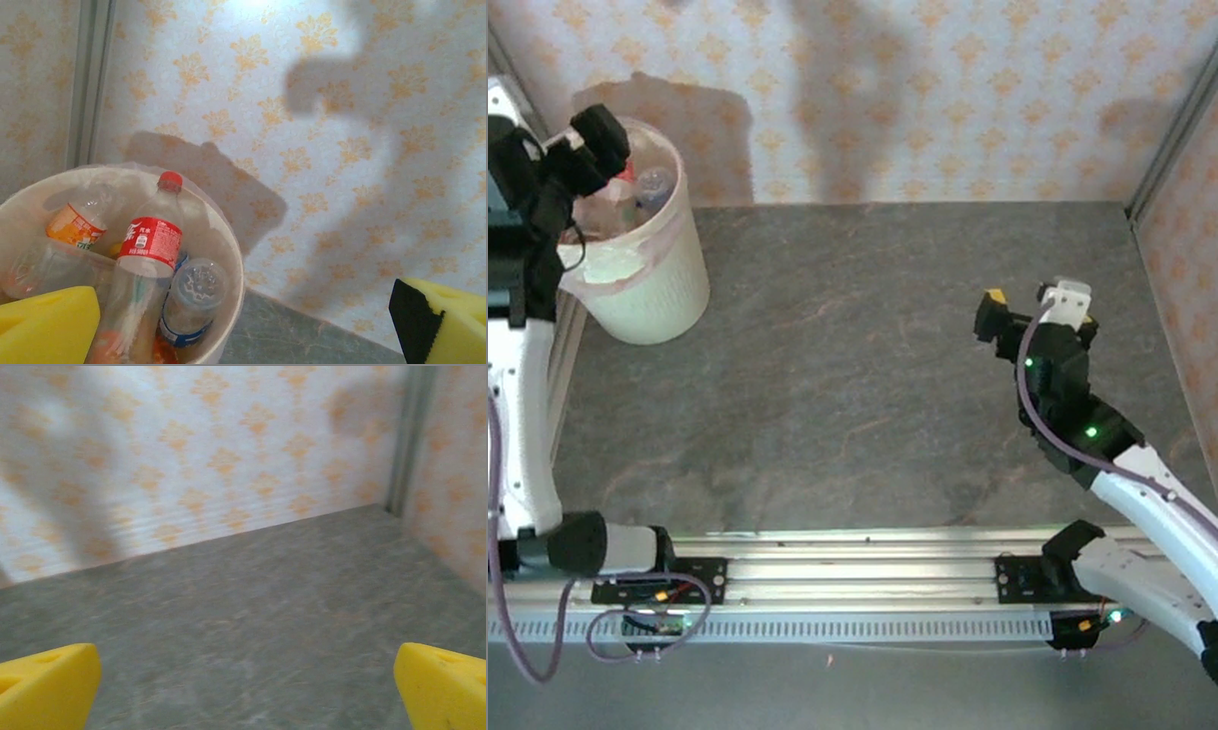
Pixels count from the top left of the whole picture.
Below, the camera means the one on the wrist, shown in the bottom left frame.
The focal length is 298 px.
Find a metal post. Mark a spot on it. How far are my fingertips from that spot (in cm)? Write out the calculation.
Where the fingertips would meet: at (247, 656), depth ≈ 9.3 cm
Metal post: at (408, 438), depth ≈ 54.2 cm
Forward = object depth - fingertip depth = 54.2 - 9.3 = 44.9 cm
Right of the fingertips ≈ 30.0 cm
Down from the fingertips ≈ -23.3 cm
Distance = sqrt(forward^2 + right^2 + down^2) = sqrt(44.9^2 + 30.0^2 + (-23.3)^2) = 58.8 cm
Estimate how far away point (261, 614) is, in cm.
45.8
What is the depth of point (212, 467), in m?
0.55
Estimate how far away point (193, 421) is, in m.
0.49
